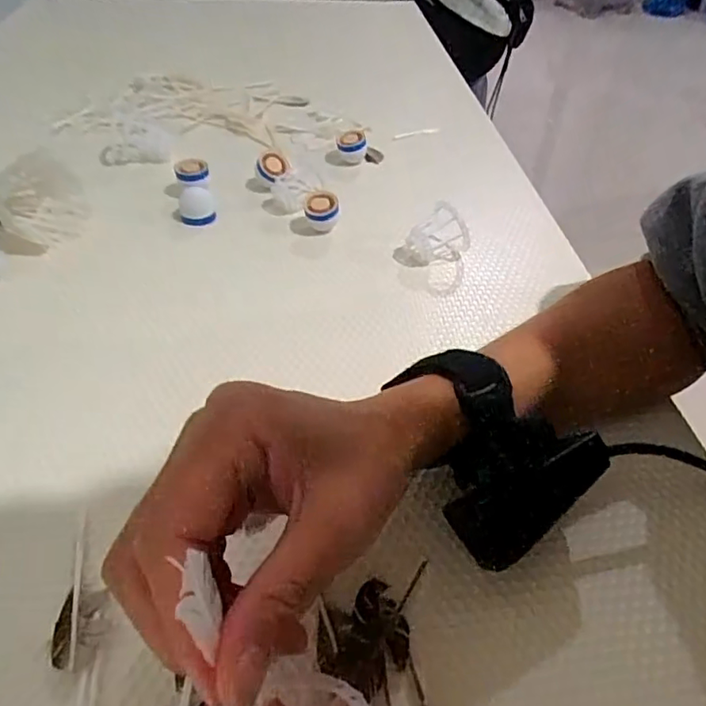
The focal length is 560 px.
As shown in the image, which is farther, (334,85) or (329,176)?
(334,85)

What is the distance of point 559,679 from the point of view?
0.21m

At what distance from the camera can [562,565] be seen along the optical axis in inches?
9.66

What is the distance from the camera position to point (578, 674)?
216 millimetres

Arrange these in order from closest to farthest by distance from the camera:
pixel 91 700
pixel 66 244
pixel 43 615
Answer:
1. pixel 91 700
2. pixel 43 615
3. pixel 66 244

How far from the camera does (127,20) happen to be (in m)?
0.94

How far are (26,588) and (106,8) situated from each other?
979 mm

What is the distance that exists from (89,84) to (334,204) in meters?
0.90

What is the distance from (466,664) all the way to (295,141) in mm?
465

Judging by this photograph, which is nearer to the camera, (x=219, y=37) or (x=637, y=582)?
(x=637, y=582)

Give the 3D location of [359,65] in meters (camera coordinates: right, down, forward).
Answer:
(0.015, -0.626, 1.208)

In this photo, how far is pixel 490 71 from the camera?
1.42 metres

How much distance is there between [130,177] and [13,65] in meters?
0.76

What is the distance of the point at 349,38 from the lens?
1.10 metres

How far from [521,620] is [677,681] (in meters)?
0.06

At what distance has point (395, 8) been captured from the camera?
1.01 m

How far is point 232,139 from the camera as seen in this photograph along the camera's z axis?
1.810 ft

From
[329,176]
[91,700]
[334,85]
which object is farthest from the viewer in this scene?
[334,85]

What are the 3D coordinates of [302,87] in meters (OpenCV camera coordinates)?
(-0.108, -0.576, 1.209)

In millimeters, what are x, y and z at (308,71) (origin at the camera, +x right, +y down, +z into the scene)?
(-93, -597, 1181)

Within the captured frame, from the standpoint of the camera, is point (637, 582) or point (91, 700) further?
point (637, 582)

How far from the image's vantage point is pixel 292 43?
1076mm

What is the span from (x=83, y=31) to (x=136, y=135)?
59.8 cm
